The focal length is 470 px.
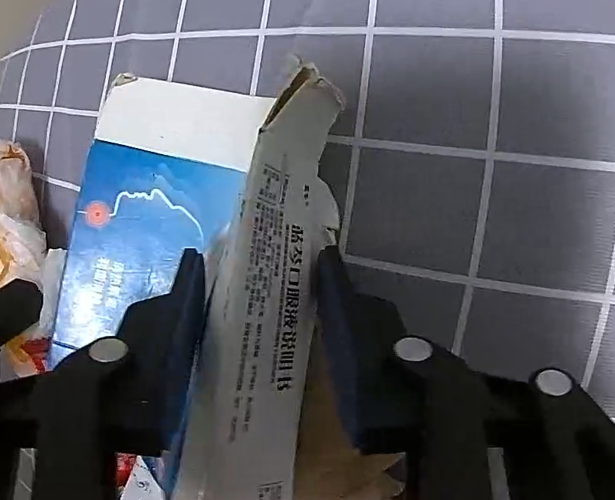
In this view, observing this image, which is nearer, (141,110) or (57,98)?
(141,110)

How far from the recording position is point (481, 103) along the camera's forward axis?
11.6 centimetres

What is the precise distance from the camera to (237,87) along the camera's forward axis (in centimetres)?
14.9

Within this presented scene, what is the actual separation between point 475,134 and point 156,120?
0.314 feet

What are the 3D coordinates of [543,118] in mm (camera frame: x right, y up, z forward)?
(62, 31, 109)

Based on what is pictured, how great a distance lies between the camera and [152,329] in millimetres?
88

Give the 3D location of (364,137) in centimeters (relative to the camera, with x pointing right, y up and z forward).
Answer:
(1.7, 3.2, 13.2)

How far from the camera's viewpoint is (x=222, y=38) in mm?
150

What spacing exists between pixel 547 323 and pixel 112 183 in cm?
13.3

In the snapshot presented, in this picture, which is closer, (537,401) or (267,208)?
(537,401)

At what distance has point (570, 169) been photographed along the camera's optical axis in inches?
4.22

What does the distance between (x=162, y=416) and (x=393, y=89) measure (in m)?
0.102

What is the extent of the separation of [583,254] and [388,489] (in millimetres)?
82

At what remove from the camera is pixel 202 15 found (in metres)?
0.154

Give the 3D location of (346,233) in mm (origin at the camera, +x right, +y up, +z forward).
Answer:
(11, 5, 136)

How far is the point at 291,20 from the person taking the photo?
0.138 m

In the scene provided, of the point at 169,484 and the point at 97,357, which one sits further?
the point at 169,484

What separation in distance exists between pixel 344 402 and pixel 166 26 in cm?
15.1

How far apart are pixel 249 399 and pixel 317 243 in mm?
43

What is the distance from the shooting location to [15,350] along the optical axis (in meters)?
0.159

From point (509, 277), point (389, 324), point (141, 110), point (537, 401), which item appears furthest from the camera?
point (141, 110)

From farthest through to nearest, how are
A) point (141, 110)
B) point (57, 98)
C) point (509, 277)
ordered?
point (57, 98)
point (141, 110)
point (509, 277)

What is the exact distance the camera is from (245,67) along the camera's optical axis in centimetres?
14.7
